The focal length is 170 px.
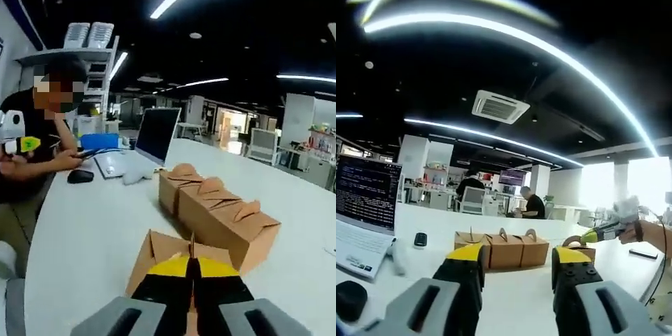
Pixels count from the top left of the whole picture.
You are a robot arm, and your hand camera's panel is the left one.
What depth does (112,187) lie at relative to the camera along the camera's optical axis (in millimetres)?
523

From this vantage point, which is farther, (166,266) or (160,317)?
(166,266)

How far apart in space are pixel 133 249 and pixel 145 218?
0.349 ft

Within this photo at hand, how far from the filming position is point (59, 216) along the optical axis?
0.341m

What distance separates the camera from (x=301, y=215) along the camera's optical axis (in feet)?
1.294

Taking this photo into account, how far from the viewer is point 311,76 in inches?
94.18

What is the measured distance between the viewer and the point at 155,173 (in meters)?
0.670

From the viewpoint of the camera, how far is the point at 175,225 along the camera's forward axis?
1.179 ft

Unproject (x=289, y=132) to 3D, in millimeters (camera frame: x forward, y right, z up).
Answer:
(4096, 3609, 1160)

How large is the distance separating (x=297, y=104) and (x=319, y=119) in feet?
5.434

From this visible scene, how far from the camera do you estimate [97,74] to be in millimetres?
2767

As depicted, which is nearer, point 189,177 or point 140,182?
point 189,177

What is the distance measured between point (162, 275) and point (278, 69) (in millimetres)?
4545

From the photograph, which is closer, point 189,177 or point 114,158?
point 189,177

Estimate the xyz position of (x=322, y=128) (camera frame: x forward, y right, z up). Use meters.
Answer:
(2.410, 3.206, 0.913)

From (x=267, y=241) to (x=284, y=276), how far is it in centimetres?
8.4

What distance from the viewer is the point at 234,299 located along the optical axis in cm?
5.5
